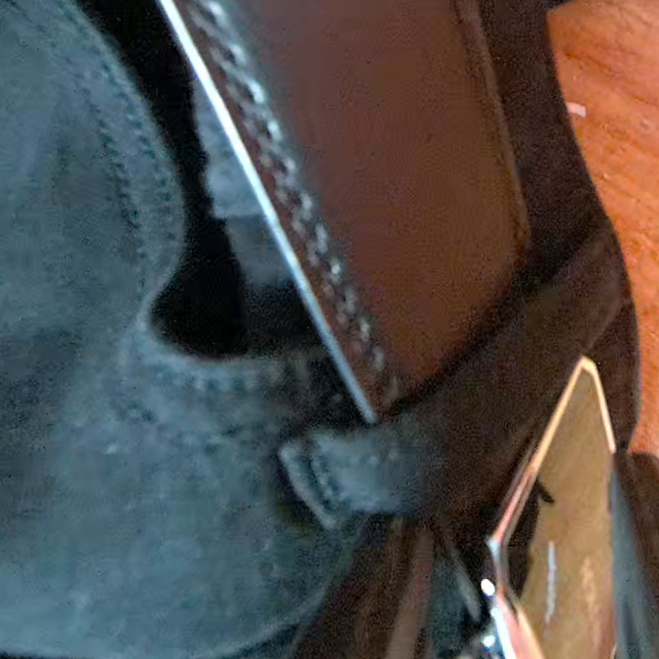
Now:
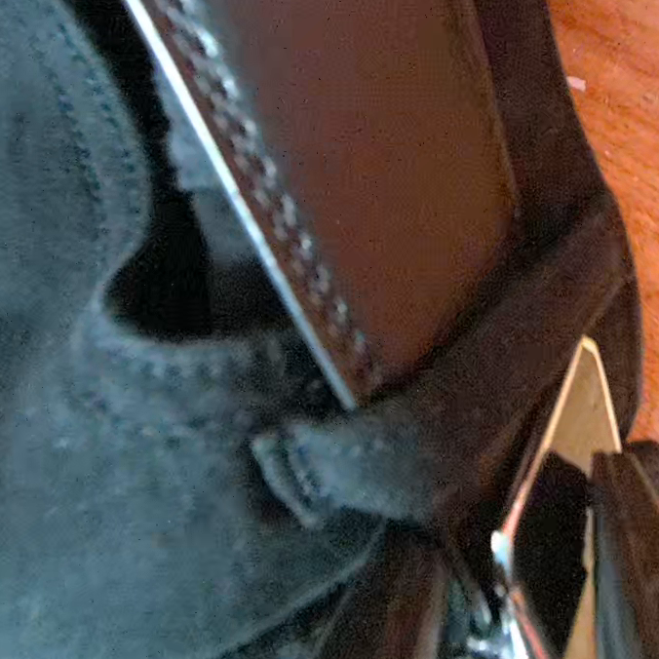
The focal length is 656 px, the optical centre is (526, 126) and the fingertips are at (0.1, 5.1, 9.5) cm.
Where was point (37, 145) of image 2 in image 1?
[79, 174]
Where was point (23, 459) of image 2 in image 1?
[74, 464]
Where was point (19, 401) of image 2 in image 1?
[69, 411]
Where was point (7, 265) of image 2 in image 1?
[52, 285]
